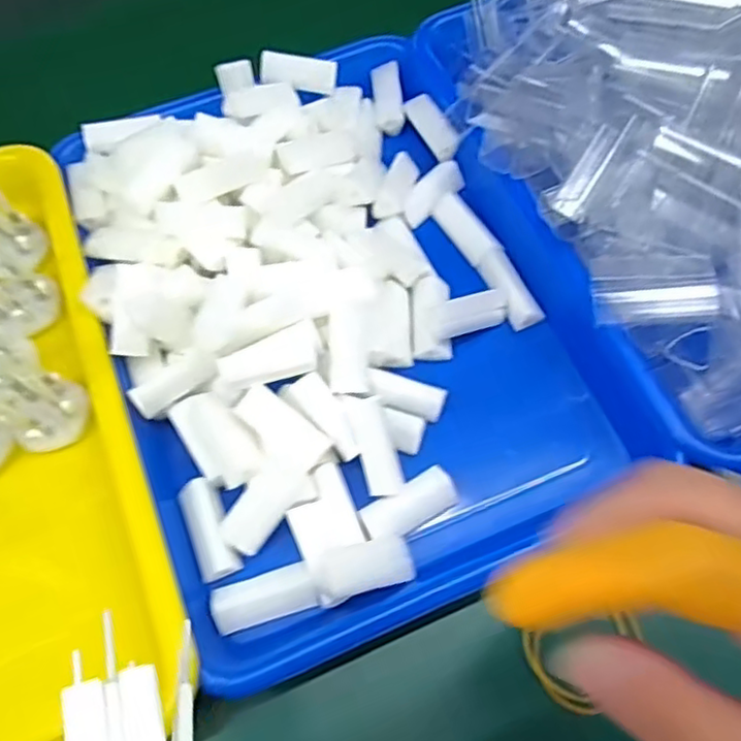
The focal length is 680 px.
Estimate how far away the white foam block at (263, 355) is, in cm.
33.0
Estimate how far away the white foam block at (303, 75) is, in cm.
41.9
